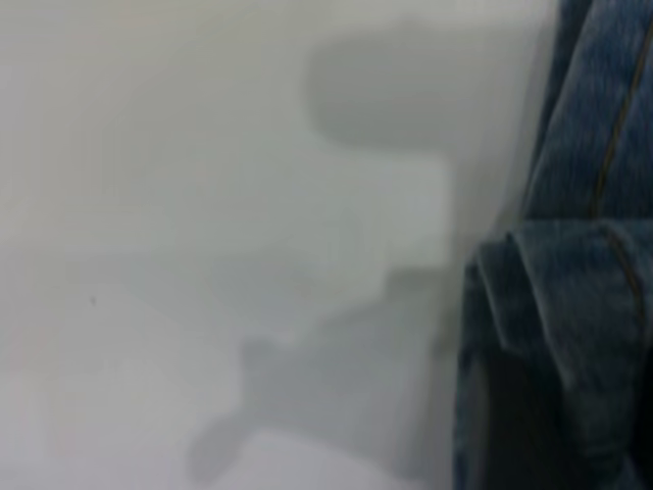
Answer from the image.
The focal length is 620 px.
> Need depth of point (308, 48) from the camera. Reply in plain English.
I'd estimate 24.5 centimetres.
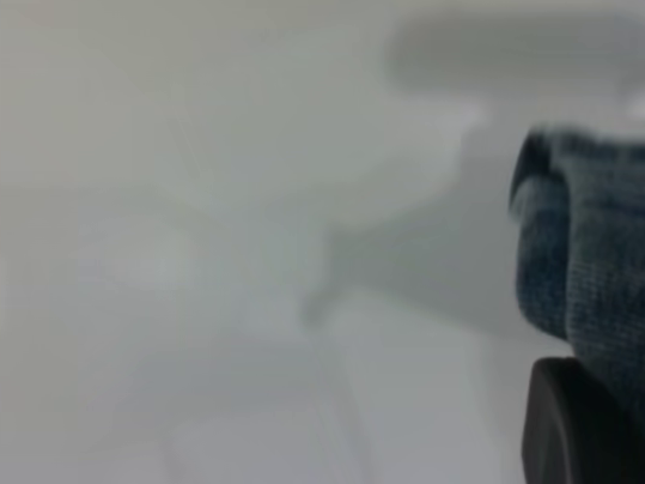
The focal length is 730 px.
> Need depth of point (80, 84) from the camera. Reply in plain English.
I'd estimate 36.8 centimetres.
